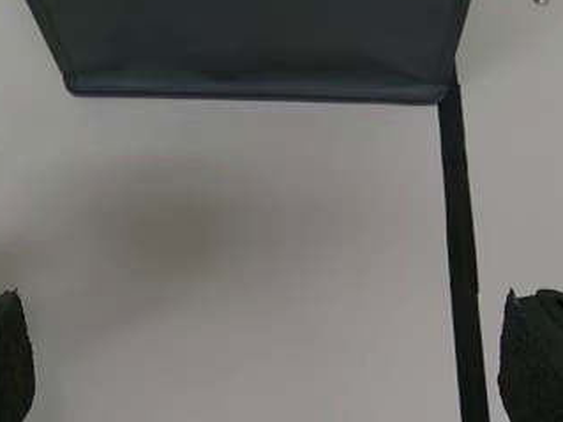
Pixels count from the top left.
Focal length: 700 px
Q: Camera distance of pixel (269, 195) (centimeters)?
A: 50.8 cm
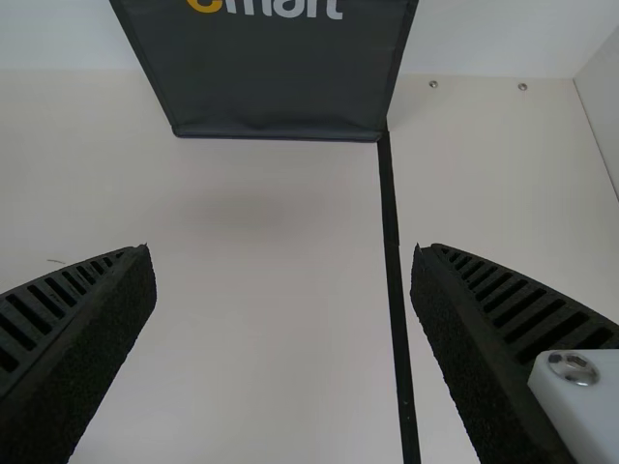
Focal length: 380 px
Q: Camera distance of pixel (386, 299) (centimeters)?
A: 44.8 cm
